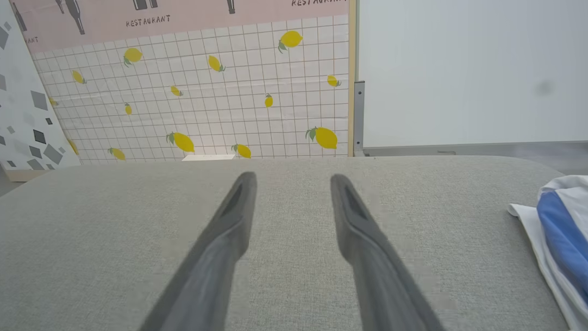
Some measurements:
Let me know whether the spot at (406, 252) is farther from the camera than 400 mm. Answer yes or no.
no

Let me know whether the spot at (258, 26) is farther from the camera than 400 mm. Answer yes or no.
yes

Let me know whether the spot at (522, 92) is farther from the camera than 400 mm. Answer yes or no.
yes

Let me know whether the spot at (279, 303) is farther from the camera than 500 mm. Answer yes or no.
no

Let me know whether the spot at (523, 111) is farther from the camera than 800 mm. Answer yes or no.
yes

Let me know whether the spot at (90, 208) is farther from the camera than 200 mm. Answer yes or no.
yes

